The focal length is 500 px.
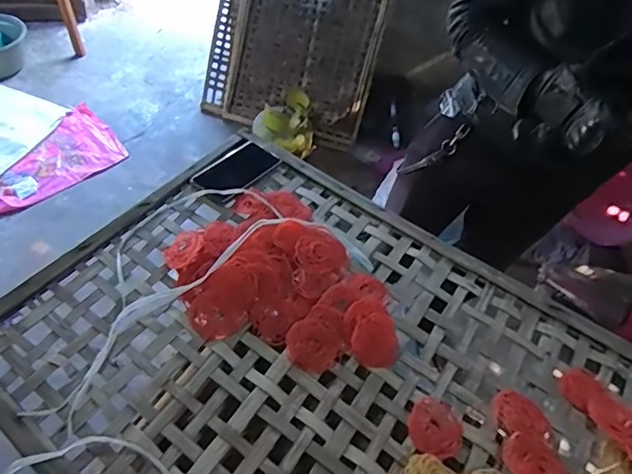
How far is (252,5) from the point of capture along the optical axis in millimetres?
2248

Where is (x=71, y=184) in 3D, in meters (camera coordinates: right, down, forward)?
(-1.106, -0.239, 2.158)

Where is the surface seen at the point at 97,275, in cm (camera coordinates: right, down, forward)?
(-30.2, 5.3, 67.2)

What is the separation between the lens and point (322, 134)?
2.38m

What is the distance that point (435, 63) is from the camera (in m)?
2.59

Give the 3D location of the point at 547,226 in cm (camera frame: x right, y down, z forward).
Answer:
(51.8, -2.8, 119.2)

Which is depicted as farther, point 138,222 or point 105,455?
point 138,222

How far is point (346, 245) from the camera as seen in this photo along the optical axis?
2.538ft

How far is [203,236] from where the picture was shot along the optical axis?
28.29 inches

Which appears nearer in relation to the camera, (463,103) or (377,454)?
(377,454)

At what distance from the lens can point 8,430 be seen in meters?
0.52

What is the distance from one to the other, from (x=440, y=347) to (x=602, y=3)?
2.031ft

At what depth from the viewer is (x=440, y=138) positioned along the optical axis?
110.4cm

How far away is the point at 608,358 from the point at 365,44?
1857 millimetres

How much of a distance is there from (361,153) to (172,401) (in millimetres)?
1912

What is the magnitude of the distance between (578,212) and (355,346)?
4.945ft

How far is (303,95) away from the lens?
7.286 ft

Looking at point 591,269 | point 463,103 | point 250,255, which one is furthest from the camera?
point 591,269

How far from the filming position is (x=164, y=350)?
0.62 m

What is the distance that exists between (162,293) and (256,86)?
1.85 metres

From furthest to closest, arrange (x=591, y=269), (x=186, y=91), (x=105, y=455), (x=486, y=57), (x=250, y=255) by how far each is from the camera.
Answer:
(x=186, y=91) → (x=591, y=269) → (x=486, y=57) → (x=250, y=255) → (x=105, y=455)

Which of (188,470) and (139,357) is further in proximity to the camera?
(139,357)

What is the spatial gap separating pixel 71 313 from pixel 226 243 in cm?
23.1
